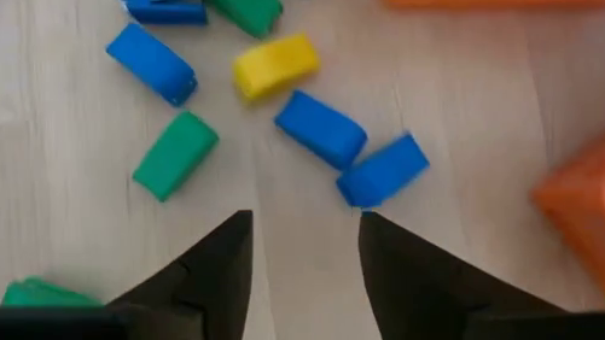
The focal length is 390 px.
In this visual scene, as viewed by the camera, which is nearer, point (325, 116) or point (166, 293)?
point (166, 293)

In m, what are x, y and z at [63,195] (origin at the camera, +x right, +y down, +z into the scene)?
(-0.107, 0.012, 0.167)

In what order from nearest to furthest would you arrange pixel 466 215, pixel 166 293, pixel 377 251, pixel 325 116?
pixel 166 293
pixel 377 251
pixel 325 116
pixel 466 215

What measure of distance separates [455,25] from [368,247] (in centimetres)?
14.3

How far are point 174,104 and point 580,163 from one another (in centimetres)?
18.4

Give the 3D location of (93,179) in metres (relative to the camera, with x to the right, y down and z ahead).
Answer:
(-0.094, 0.004, 0.169)

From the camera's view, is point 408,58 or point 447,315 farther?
point 408,58

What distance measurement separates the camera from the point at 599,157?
168mm

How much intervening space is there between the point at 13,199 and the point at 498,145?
22.4cm

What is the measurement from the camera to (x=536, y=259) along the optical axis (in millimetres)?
192

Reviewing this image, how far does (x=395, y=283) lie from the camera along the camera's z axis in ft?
0.27

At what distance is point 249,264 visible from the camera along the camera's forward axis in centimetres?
9.5

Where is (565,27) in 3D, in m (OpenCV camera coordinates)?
(0.130, -0.071, 0.200)

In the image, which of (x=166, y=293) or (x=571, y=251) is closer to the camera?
(x=166, y=293)

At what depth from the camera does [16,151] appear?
0.544ft

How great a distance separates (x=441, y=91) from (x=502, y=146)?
0.04 metres

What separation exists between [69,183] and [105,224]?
0.081 feet

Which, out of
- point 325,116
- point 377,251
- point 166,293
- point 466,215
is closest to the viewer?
point 166,293

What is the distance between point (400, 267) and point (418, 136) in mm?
118

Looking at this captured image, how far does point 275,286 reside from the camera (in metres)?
0.18

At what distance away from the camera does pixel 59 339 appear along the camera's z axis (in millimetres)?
32

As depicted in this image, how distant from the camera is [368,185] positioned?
164 mm

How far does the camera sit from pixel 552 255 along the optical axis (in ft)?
0.63
